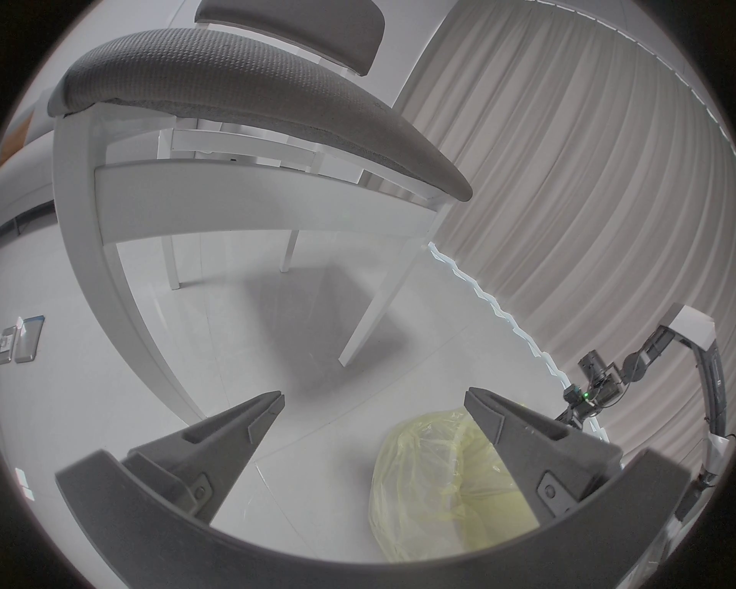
**Distance from camera: which is greater, the spot at <468, 270> or the spot at <497, 320>?**
The spot at <468, 270>

**Need depth of the spot at <523, 313> from the camera. No need to be exact.**
1126 mm

**I'd like the distance from the camera to the spot at <318, 419>. No need to be exact.**
348 mm

